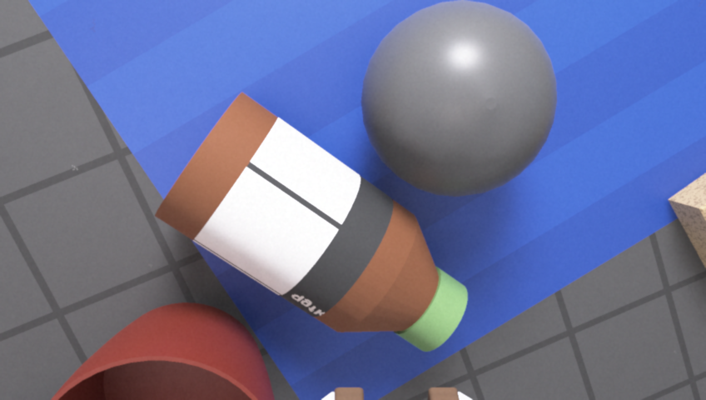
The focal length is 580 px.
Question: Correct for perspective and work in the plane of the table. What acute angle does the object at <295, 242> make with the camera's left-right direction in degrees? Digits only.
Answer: 36

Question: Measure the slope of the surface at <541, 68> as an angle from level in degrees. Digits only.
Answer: 40

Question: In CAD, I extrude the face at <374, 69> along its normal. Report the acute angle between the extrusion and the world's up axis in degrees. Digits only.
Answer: 79

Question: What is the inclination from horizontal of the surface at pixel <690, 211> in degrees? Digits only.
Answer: 90

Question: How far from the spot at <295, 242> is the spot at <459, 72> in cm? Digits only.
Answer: 7

